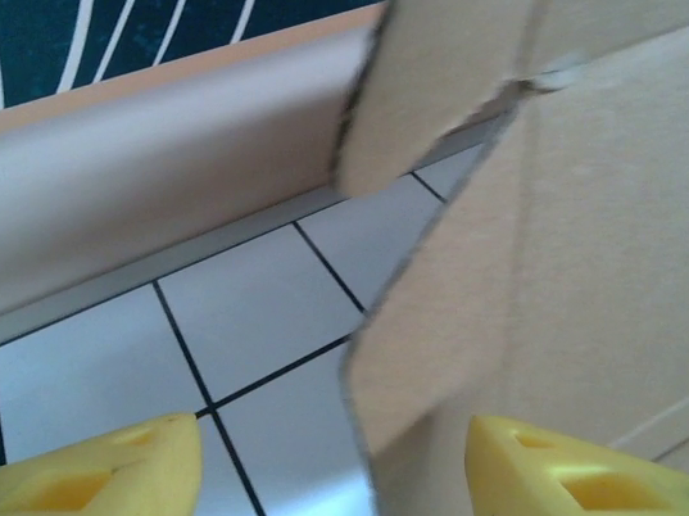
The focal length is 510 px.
Prompt: How far ahead along the tool axis is the ledge from the TCP in cm? Answer in JSON.
Response: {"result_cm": 23}

Prompt: Should the jaws be shifted right to match up with the ledge? Answer in JSON.
Response: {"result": false}

